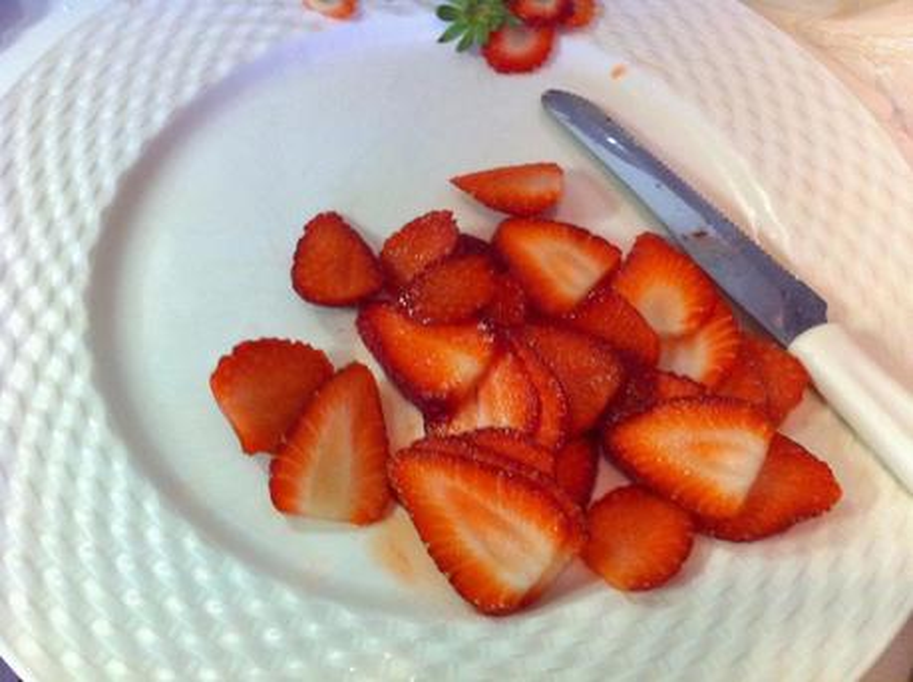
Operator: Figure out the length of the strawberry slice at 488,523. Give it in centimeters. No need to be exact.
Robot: Roughly 4 centimeters
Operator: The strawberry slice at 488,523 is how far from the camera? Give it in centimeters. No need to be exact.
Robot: Roughly 32 centimeters
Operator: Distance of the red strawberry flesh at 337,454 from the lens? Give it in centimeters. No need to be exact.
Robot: Roughly 34 centimeters
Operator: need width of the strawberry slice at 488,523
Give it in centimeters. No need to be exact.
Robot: Roughly 3 centimeters
